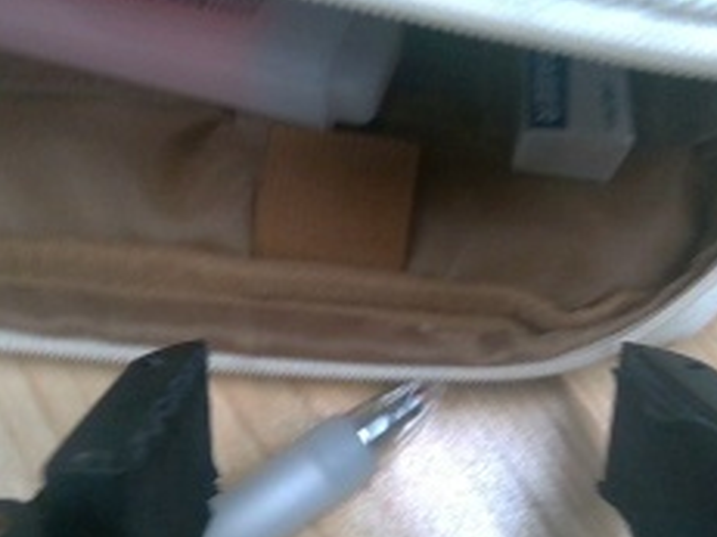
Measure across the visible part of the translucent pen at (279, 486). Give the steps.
Actual span ~ 1.1 cm
Edge pixels: (263, 464), (307, 524)
Span in the image = sqrt((307 - 263)**2 + (524 - 464)**2) = 74 px
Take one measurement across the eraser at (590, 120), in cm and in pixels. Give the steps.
Actual span ~ 1.8 cm
Edge pixels: (526, 111), (630, 127)
Span in the image = sqrt((630 - 526)**2 + (127 - 111)**2) = 105 px
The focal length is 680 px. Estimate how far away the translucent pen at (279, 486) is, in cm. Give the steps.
Depth = focal length * actual span / span in the image = 680 * 1.1 / 74 = 10.1 cm
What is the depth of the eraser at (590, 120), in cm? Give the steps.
Depth = focal length * actual span / span in the image = 680 * 1.8 / 105 = 11.7 cm
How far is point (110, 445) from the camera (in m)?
0.065
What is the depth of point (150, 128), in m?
0.125
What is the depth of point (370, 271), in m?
0.113
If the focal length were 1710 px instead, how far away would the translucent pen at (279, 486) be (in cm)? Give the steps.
Depth = focal length * actual span / span in the image = 1710 * 1.1 / 74 = 25.4 cm
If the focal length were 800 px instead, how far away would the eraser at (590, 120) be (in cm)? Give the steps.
Depth = focal length * actual span / span in the image = 800 * 1.8 / 105 = 13.7 cm
